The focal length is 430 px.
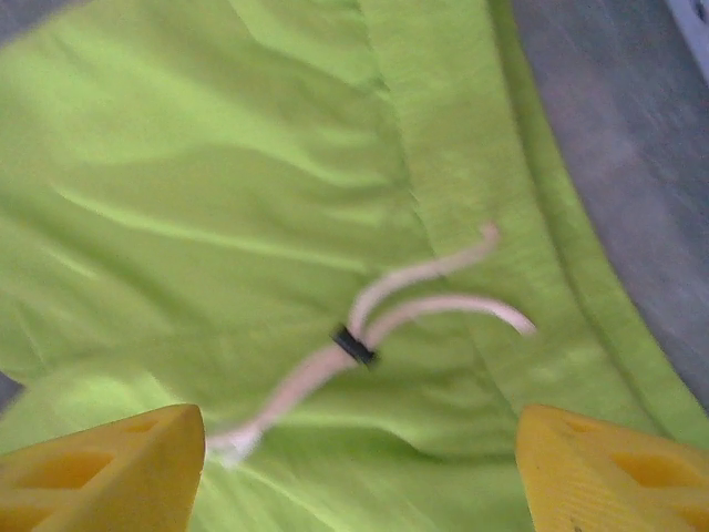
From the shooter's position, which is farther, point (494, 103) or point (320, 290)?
point (320, 290)

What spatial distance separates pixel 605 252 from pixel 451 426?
0.104 meters

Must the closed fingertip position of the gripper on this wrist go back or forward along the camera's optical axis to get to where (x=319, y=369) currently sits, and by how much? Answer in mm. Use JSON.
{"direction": "forward", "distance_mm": 120}

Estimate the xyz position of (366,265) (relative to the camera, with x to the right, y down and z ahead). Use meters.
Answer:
(0.004, 0.002, 0.216)

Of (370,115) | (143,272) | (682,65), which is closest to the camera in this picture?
(682,65)

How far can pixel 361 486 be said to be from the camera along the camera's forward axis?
216mm

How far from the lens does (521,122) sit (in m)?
0.180

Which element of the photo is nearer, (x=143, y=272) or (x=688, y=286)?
(x=688, y=286)

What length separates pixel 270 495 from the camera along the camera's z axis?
0.783ft

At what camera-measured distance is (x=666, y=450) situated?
0.070 meters

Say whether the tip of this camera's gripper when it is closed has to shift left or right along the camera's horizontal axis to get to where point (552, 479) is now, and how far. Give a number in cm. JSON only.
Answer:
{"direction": "right", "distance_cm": 3.5}

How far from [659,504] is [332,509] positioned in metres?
0.199

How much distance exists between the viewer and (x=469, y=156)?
0.188 m

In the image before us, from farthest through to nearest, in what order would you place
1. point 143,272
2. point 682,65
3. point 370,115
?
point 143,272 > point 370,115 > point 682,65

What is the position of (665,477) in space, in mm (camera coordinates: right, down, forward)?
(50, 35, 70)

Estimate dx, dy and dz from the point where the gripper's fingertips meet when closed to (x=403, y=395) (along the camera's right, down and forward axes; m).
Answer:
(0.021, 0.029, 0.114)

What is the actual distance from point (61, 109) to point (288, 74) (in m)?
0.164

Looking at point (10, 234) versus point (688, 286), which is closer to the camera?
point (688, 286)

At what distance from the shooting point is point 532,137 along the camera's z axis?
180 mm

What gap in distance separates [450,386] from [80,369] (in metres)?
0.229

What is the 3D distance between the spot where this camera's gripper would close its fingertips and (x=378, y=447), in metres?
0.133

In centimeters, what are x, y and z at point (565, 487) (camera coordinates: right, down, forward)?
(3.5, 3.8, 7.3)

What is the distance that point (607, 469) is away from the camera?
0.064m

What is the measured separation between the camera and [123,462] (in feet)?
0.216

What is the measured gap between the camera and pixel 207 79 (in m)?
0.232

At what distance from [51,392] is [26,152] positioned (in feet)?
0.526

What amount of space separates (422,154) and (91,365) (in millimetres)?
237
